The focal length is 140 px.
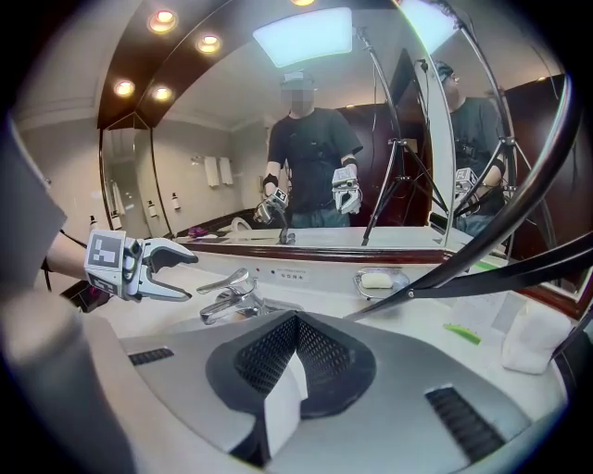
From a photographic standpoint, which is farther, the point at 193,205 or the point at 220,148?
the point at 220,148

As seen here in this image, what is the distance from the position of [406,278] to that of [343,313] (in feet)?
0.505

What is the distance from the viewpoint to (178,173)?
1.105 meters

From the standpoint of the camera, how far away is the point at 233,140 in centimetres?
167.8

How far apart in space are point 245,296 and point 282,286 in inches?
5.13

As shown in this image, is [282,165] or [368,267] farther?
[282,165]

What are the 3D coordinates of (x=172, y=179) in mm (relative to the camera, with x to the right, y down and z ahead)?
(-1258, -615, 1064)

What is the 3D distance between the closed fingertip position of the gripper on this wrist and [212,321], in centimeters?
20.9

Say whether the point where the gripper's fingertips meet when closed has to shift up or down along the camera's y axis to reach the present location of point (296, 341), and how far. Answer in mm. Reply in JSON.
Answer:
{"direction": "down", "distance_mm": 27}

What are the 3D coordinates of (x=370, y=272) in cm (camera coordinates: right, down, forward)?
(14.8, 6.7, 26.4)

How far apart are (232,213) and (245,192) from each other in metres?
0.379

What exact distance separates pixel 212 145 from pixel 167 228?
1.156 metres

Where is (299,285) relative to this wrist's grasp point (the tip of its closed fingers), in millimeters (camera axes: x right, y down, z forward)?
(13, 72, 266)

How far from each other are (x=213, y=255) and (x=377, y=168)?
1.375 meters

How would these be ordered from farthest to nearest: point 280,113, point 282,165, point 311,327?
point 280,113 > point 282,165 > point 311,327

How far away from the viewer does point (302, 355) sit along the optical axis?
9.0 cm

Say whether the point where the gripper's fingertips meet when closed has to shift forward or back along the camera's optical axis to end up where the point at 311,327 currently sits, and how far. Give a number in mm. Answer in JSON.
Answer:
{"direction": "back", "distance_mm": 26}

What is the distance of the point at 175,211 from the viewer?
1136 mm

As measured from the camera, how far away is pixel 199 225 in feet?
4.621

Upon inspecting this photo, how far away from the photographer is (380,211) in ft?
1.309

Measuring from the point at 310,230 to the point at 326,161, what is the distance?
1.437ft

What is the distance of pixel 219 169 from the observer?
151.7 cm

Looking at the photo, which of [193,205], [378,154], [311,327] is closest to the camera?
[311,327]

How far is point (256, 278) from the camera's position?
16.72 inches

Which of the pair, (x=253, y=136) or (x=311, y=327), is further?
(x=253, y=136)

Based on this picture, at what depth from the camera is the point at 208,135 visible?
134.9 cm

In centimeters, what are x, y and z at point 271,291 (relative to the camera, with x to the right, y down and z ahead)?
(-7.8, 14.9, 39.0)
